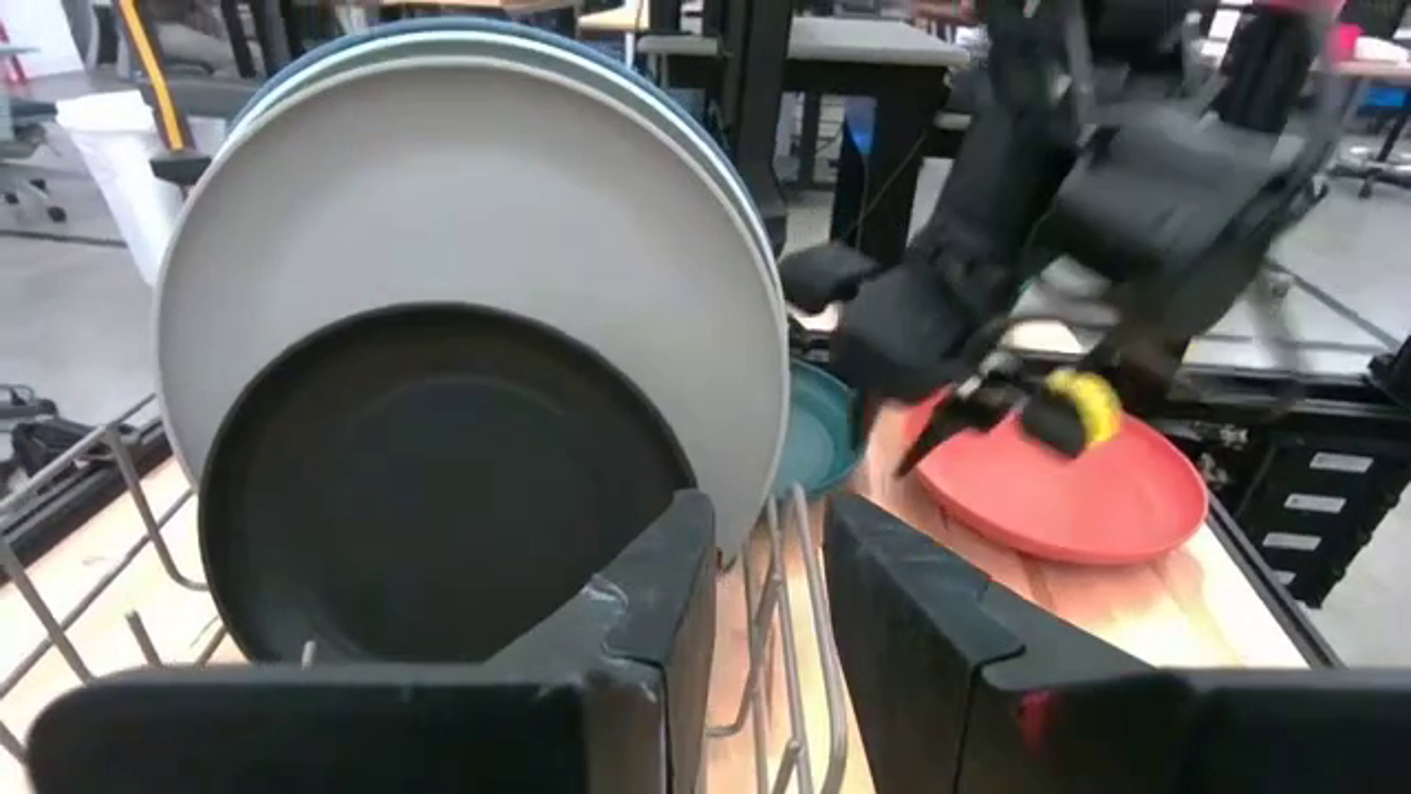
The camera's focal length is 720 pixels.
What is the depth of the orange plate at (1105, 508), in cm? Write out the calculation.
True size ≈ 18.0 cm
Edge pixels: (929, 490), (1204, 490)
Apparent size = 1204 − 929 = 275 px
Depth = focal length × true size / apparent size = 720 × 18.0 / 275 = 47.1 cm
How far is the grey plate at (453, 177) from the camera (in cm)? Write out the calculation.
True size ≈ 24.3 cm
Edge pixels: (172, 240), (782, 332)
Apparent size = √((782 − 172)² + (332 − 240)²) = 617 px
Depth = focal length × true size / apparent size = 720 × 24.3 / 617 = 28.4 cm
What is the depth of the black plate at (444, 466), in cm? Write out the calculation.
True size ≈ 17.5 cm
Edge pixels: (226, 619), (595, 355)
Apparent size = √((595 − 226)² + (619 − 355)²) = 454 px
Depth = focal length × true size / apparent size = 720 × 17.5 / 454 = 27.8 cm
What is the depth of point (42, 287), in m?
2.483
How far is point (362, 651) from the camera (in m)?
0.291
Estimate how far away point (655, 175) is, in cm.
27.4
